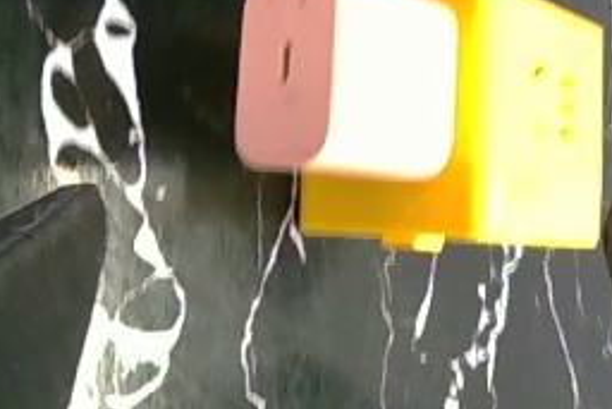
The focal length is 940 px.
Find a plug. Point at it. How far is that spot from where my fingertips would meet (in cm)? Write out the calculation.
Where the fingertips would meet: at (354, 216), depth ≈ 14.9 cm
Plug: at (347, 70), depth ≈ 18.5 cm
Forward = object depth - fingertip depth = 18.5 - 14.9 = 3.6 cm
Right of the fingertips ≈ -0.2 cm
Down from the fingertips ≈ -2.4 cm
Distance = √(forward² + right² + down²) = √(3.6² + (-0.2)² + (-2.4)²) = 4.3 cm
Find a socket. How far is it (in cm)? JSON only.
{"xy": [519, 111], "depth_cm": 21.9}
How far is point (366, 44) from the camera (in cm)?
18.9
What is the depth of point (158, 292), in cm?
20.8
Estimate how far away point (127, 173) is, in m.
0.203
